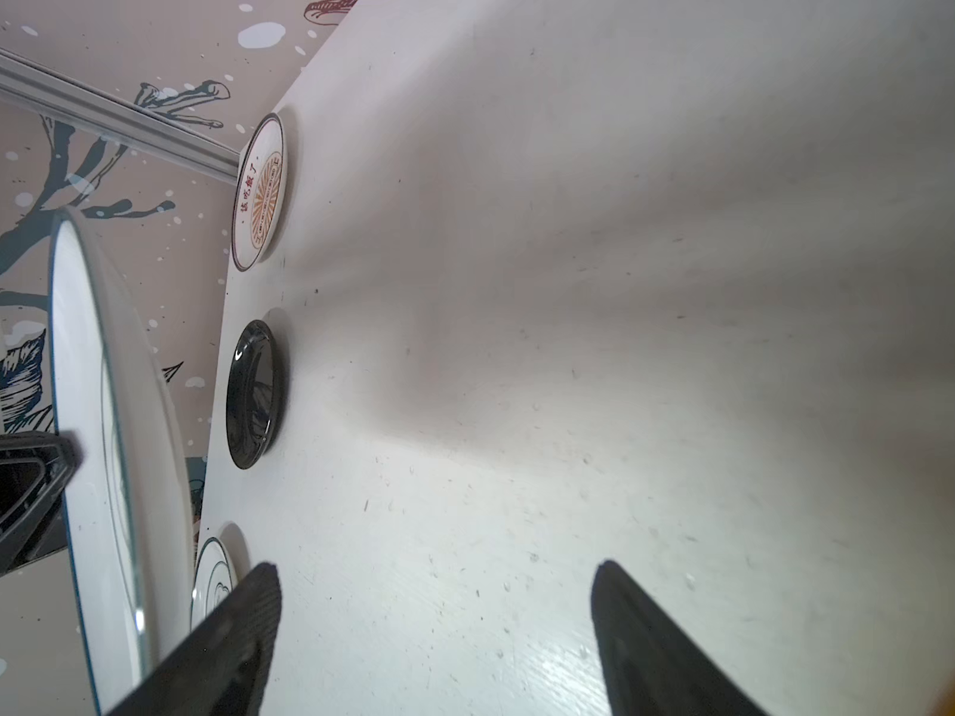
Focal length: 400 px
Lining my fingers up with the black plate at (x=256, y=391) takes a sideways move of 19 cm to the left.
Along the gripper's pointing direction, the black plate lies ahead of the fingertips by 31 cm.
